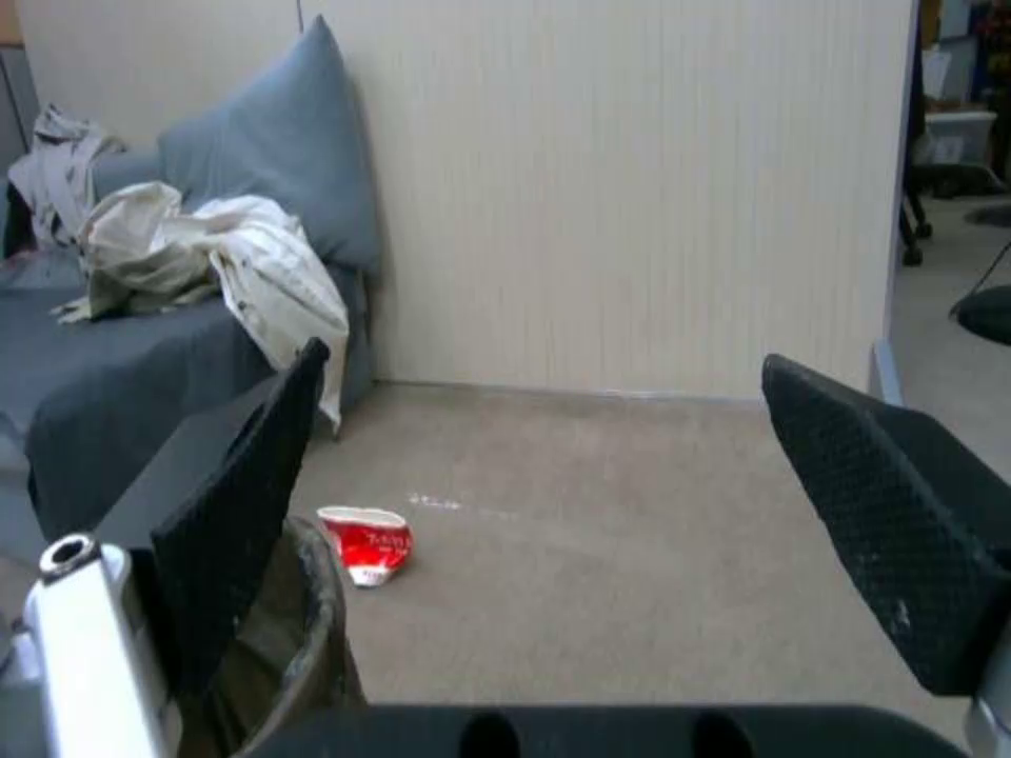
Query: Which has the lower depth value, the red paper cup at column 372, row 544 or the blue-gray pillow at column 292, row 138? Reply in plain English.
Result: It looks like the red paper cup is nearer.
